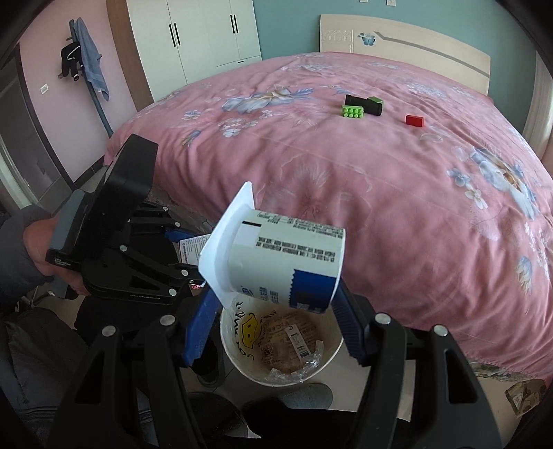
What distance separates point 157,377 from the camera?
4.1 centimetres

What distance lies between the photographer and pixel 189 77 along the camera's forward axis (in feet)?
5.294

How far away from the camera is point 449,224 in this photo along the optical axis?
185 mm

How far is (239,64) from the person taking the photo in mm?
1976

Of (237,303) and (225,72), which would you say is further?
(225,72)

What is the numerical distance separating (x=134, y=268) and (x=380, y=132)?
403 millimetres

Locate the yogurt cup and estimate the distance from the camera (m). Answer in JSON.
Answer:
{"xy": [277, 257], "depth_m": 0.094}

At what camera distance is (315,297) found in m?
0.092

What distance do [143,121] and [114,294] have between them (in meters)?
0.695

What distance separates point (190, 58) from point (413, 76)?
1.950 meters

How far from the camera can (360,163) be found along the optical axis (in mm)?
252

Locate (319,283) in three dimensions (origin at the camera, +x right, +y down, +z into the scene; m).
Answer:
(0.020, 0.025, 0.089)

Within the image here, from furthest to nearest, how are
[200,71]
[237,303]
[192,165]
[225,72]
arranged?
1. [200,71]
2. [225,72]
3. [237,303]
4. [192,165]

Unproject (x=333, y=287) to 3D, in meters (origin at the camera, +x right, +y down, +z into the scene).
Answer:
(0.026, 0.027, 0.088)

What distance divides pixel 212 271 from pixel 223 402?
642 mm

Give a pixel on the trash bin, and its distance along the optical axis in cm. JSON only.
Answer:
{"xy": [228, 340], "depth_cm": 38.0}

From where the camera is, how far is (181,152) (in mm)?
368

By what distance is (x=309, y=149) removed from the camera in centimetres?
28.0

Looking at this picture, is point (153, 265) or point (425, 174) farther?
point (425, 174)
